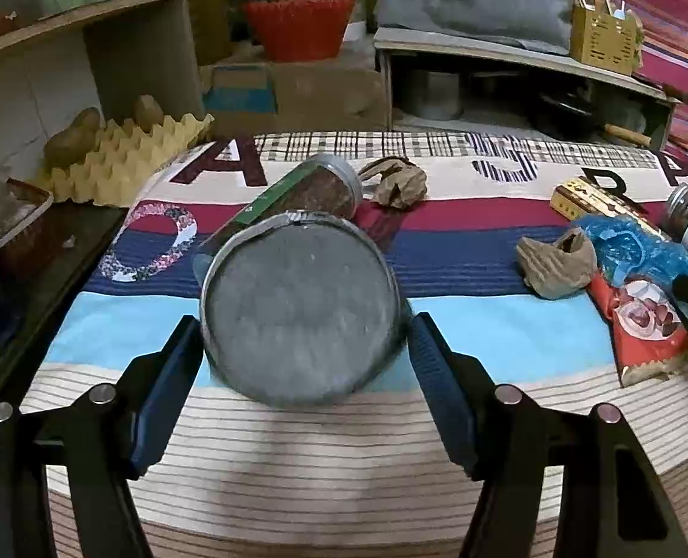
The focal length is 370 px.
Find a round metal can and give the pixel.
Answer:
(297, 311)

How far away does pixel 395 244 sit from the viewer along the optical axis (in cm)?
27.8

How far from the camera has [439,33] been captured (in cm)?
72.5

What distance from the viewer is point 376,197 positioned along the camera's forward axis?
30.4cm

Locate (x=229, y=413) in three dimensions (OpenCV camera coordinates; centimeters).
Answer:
(-5.8, 7.2, 18.3)

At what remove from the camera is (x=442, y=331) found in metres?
0.222

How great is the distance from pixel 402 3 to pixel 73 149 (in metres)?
0.795

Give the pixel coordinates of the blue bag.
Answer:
(631,247)

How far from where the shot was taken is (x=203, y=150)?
1.203 feet

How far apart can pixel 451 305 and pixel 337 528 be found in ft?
0.491

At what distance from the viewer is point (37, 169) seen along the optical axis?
496mm

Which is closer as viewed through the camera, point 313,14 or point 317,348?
point 317,348

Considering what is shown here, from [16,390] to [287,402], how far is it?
0.386 m

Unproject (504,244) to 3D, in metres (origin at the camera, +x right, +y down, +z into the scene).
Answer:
(0.127, -0.024, 0.275)

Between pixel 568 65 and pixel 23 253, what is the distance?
3.179 feet

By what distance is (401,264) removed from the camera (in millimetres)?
262

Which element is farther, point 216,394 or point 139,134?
point 139,134

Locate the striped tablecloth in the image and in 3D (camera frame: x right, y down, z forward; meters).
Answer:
[303,447], at (-0.018, 0.084, 0.172)

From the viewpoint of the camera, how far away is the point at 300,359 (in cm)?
10.0

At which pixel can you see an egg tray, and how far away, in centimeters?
[122, 157], 52.3 centimeters
